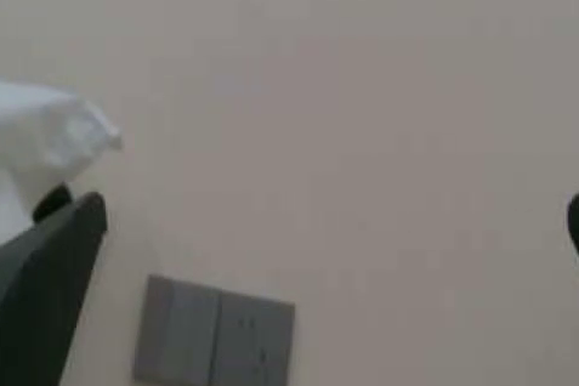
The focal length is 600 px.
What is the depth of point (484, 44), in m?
0.74
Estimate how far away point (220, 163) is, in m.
0.71
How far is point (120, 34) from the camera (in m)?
0.75
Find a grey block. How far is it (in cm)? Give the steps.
Pixel: (177, 333)
Endpoints: (141, 326), (214, 338)
Size in the image = √((214 - 141)² + (338 - 326)²) = 74 px
Physical size ≈ 8.1 cm
Distance from the camera = focal length · physical size / size in the image = 600 · 8.1 / 74 = 65.7 cm
